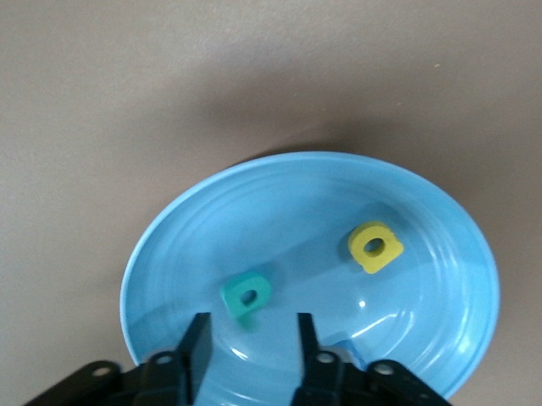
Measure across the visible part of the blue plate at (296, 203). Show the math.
True size ≈ 18.3 cm
Edge pixels: (121, 287), (495, 269)
Apparent size = √((495 − 121)² + (287 − 269)²) = 374 px
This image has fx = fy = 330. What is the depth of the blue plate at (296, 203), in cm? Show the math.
Distance from the camera = focal length × true size ÷ apparent size = 330 × 18.3 ÷ 374 = 16.1 cm
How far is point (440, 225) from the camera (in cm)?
15.9
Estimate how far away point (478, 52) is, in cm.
14.5
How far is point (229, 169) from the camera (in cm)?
13.4
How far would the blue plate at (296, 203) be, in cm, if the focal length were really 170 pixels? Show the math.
Distance from the camera = focal length × true size ÷ apparent size = 170 × 18.3 ÷ 374 = 8.3 cm
